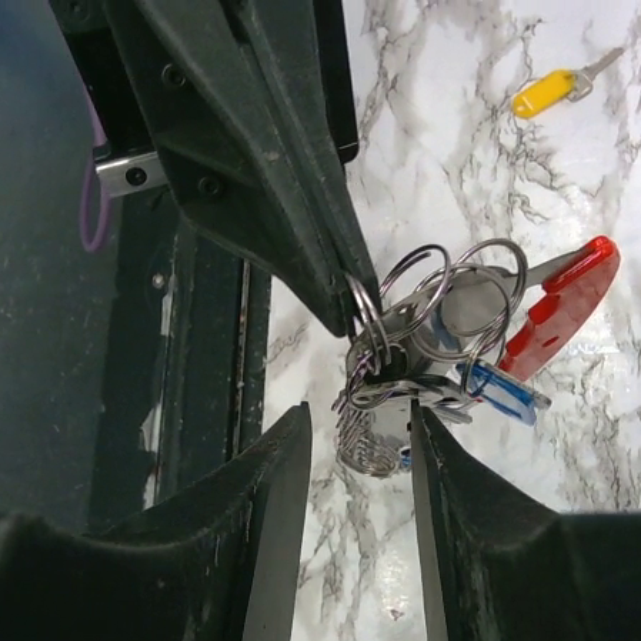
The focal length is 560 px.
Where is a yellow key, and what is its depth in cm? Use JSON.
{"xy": [556, 86], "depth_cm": 41.6}
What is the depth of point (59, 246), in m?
0.528
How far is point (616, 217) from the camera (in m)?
0.386
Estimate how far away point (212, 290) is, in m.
0.470
